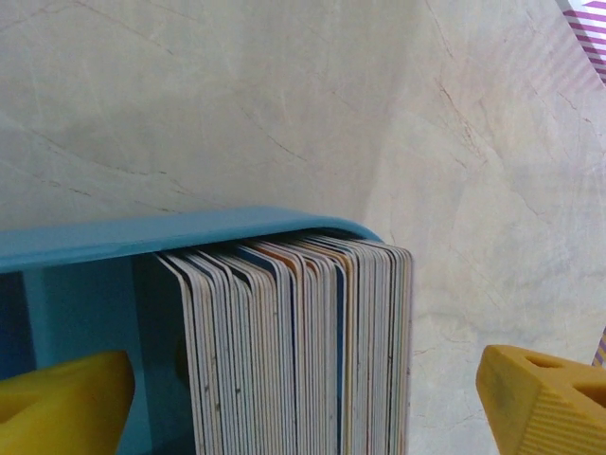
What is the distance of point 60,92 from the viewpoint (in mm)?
98

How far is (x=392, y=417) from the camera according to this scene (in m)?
0.10

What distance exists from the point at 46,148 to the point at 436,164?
0.15 meters

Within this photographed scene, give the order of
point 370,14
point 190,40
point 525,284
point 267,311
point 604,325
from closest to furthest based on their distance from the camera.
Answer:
point 267,311, point 190,40, point 370,14, point 525,284, point 604,325

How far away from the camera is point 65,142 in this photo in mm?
100

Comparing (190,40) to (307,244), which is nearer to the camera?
(307,244)

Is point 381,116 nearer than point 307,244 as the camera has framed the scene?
No

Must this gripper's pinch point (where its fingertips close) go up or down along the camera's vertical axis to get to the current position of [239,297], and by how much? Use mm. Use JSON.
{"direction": "up", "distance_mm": 23}

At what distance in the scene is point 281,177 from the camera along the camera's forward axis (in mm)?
135

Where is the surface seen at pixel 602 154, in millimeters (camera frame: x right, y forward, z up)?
(215, 261, 53)

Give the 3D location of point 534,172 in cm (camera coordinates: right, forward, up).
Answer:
(14.0, 21.9, 3.4)

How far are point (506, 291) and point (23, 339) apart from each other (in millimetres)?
235

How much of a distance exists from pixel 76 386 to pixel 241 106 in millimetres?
91

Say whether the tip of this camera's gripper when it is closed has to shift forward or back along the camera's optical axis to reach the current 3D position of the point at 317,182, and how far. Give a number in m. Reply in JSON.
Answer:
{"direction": "forward", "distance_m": 0.050}

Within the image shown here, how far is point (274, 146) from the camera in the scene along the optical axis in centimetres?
13.2

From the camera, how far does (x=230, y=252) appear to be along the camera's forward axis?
8.1 centimetres

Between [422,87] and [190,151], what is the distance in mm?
108

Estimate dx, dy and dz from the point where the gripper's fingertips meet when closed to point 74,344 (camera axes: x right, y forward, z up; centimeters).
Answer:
(-6.6, 1.3, 0.2)

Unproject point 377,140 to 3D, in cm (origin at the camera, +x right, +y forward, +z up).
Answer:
(3.3, 15.5, 3.7)

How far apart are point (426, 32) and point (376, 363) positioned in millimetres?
143

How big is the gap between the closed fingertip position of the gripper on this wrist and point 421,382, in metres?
0.13

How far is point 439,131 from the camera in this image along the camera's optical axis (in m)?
0.17

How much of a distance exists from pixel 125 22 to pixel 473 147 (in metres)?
0.16

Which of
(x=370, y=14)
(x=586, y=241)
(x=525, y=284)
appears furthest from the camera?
(x=586, y=241)

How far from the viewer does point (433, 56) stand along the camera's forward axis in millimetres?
165

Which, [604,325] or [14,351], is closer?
[14,351]

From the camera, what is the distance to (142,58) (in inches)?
4.21
